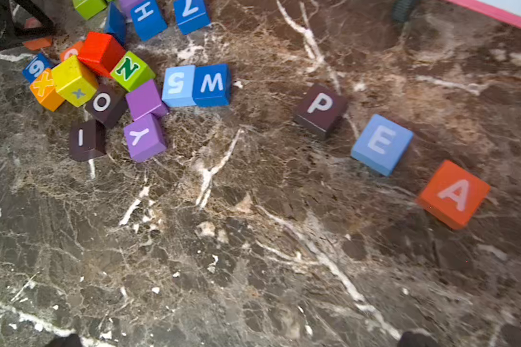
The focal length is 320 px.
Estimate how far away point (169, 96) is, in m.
0.29
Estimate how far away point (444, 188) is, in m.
0.21
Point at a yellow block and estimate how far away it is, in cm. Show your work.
Location: (75, 81)
Edges: (60, 95), (87, 68)
Size in the image = sqrt((87 - 60)**2 + (95 - 68)**2) = 38 px
True size ~ 3.5 cm
Depth = focal length * true size / size in the image = 320 * 3.5 / 38 = 29.5 cm
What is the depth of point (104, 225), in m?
0.29
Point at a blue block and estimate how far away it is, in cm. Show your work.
Location: (380, 147)
Edges: (369, 166), (394, 122)
Size in the image = sqrt((394 - 369)**2 + (166 - 122)**2) = 51 px
True size ~ 3.4 cm
Depth = focal length * true size / size in the image = 320 * 3.4 / 51 = 21.3 cm
